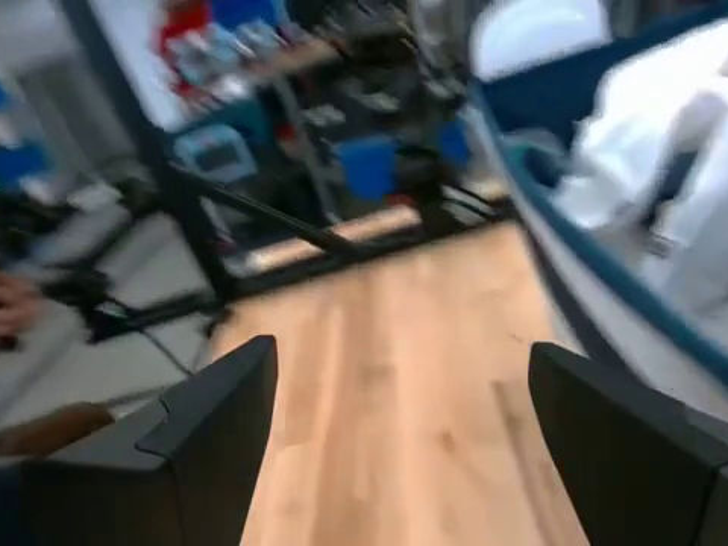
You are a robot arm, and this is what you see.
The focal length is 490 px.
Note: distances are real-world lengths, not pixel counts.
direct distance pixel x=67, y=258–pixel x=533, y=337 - 28 inches.
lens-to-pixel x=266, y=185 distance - 107 inches.
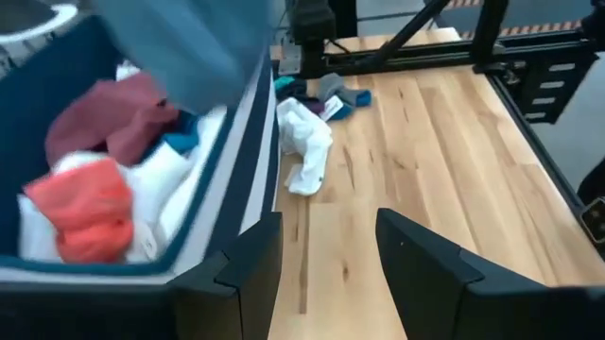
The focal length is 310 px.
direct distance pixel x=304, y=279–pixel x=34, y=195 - 12 inches.
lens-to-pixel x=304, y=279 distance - 16 inches.
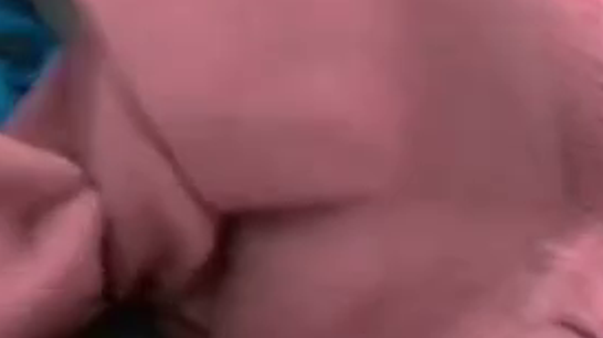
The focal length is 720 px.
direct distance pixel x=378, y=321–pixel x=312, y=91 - 1 inch.
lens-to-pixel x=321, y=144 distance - 4 inches.
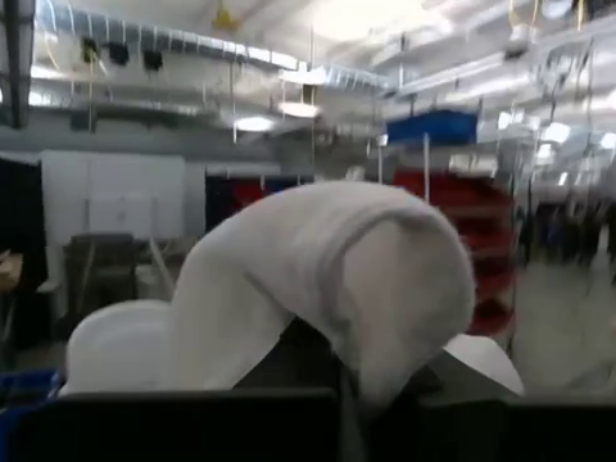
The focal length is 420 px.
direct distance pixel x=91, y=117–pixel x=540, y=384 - 198 inches.
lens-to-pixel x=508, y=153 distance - 169 inches.
